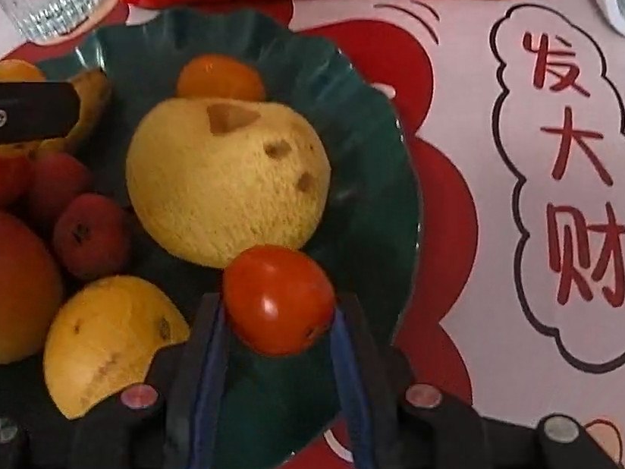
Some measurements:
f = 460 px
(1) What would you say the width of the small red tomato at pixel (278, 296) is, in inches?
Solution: I'd estimate 1.1 in.
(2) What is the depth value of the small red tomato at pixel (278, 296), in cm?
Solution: It's 10.6 cm away.
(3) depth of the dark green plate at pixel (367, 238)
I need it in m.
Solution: It's roughly 0.168 m from the lens.
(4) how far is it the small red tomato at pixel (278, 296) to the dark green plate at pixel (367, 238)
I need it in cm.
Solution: I get 7.1 cm.
